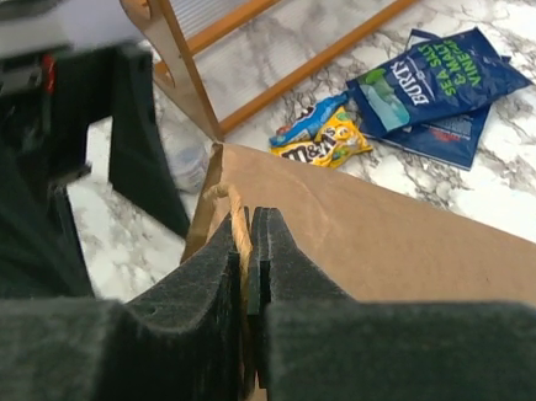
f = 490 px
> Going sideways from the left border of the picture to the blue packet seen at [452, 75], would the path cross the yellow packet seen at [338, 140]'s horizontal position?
Yes.
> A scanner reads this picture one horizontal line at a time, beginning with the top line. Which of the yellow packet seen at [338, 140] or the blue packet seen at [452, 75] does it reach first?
The blue packet.
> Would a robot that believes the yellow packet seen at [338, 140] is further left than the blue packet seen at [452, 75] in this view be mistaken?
No.
